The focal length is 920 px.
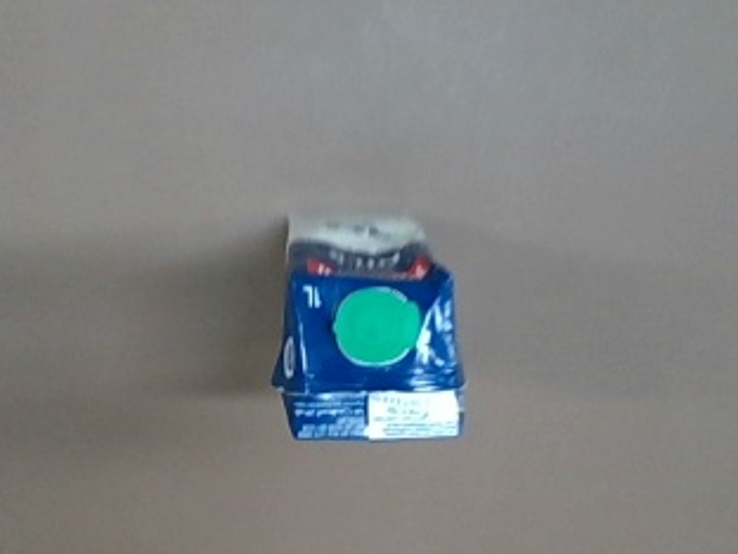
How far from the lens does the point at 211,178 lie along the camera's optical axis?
22.08 inches

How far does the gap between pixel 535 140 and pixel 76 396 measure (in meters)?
0.331

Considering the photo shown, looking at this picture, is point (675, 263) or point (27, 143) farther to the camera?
point (675, 263)

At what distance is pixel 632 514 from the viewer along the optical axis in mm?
625

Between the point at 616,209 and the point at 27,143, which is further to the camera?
the point at 616,209

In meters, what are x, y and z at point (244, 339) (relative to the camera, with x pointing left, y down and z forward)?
(0.079, 0.040, 0.578)

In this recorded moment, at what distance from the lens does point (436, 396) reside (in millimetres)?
390

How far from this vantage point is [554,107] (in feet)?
1.896

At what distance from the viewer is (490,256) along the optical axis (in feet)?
1.928

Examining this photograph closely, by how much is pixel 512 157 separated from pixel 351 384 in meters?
0.245

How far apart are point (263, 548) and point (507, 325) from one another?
0.217m

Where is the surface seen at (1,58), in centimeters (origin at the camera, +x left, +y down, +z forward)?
(22.2, -13.2, 53.6)

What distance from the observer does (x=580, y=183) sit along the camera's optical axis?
0.587 m

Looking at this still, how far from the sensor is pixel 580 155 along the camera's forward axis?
0.584 m

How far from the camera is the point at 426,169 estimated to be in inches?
22.63

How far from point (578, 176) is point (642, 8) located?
0.349 feet

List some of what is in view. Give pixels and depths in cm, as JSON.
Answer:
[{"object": "green-capped milk", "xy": [372, 353], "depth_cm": 38.6}]
